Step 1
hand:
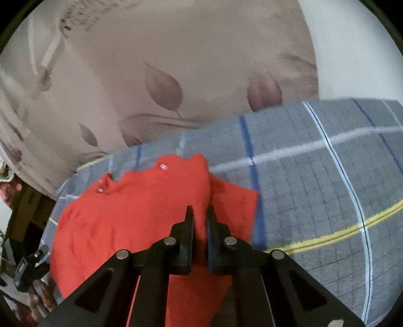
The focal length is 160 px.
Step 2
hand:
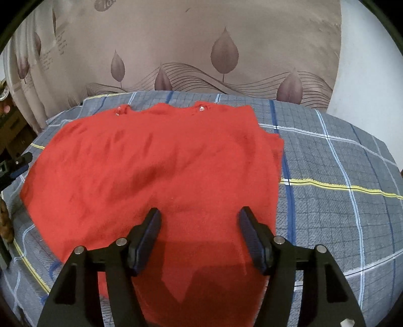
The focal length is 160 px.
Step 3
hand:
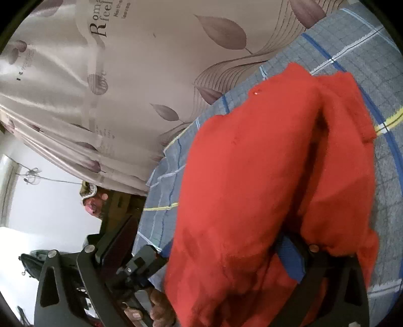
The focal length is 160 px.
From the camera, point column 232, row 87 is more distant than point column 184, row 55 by 5.9 cm.
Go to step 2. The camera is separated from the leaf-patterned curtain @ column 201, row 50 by 23.0 cm.
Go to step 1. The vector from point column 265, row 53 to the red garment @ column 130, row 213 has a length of 26.5 cm.
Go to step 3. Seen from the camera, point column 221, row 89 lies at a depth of 29.8 cm.
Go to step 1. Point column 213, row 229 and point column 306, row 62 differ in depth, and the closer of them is point column 213, row 229.
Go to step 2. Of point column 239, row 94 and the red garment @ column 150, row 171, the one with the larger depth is point column 239, row 94.
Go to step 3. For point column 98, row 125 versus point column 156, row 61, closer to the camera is point column 156, row 61.
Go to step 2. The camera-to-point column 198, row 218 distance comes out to 11.6 cm.
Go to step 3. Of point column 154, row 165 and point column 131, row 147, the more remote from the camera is point column 154, row 165.
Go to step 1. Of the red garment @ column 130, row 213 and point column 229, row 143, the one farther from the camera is point column 229, row 143.
